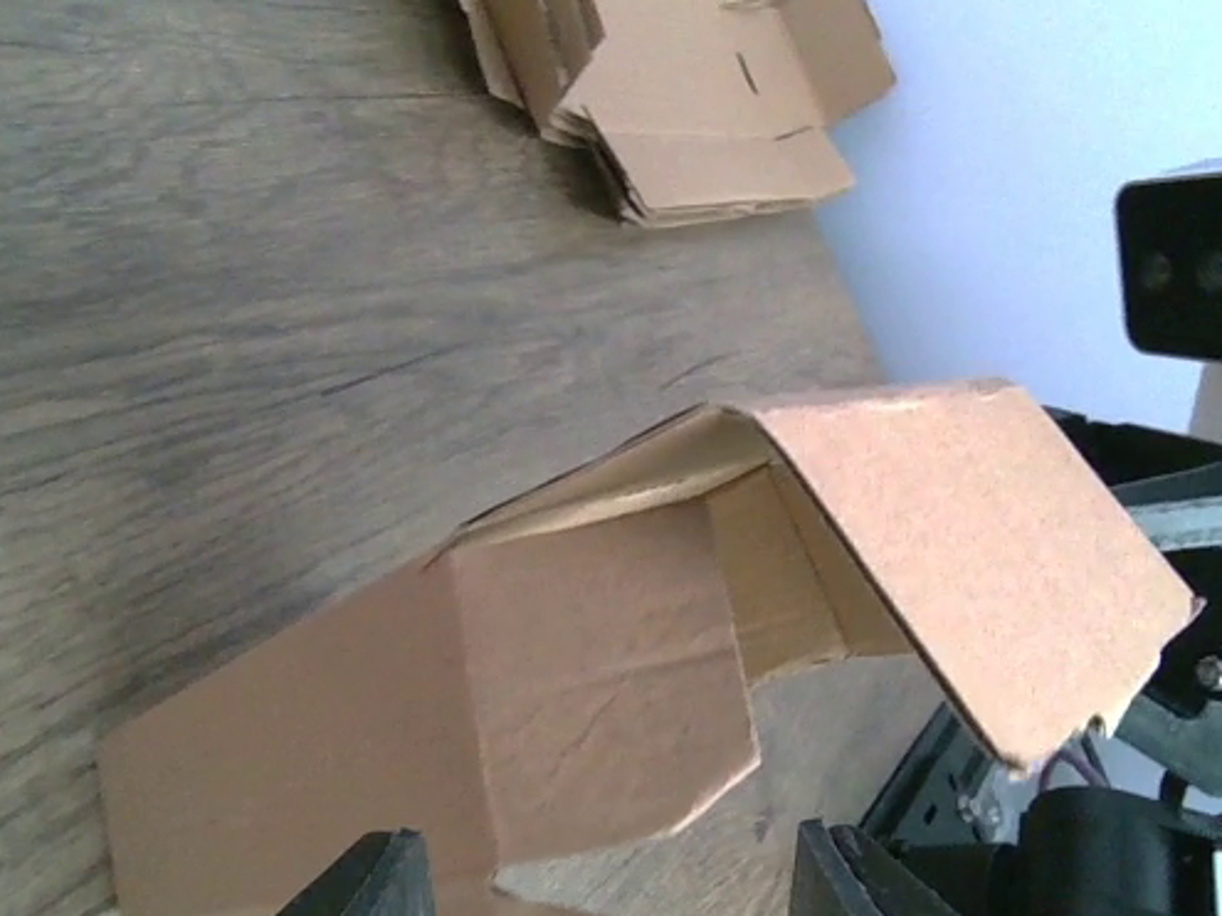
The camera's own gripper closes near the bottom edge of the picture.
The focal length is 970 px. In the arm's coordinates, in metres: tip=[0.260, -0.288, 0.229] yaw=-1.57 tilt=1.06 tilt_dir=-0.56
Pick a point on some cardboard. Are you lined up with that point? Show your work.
Cardboard: at (524, 697)
Where the gripper would land if lowered vertically: (14, 914)
Error right in the image ~ 0.013 m
Error up in the image ~ 0.026 m
Image right, in the arm's axes = (cos(yaw), sin(yaw)) = (cos(-1.57), sin(-1.57)) = (0.001, -1.000)
Image up, in the arm's axes = (-sin(yaw), cos(yaw)) = (1.000, 0.001)
Move = error right * image right + error up * image up = 0.013 * (0.001, -1.000) + 0.026 * (1.000, 0.001) = (0.026, -0.013) m
New position = tip + move = (0.260, -0.288) + (0.026, -0.013) = (0.286, -0.301) m
Distance to move = sqrt(0.026**2 + (-0.013)**2) = 0.029 m
Lined up (within 0.02 m)? 0.029 >= 0.02, so no
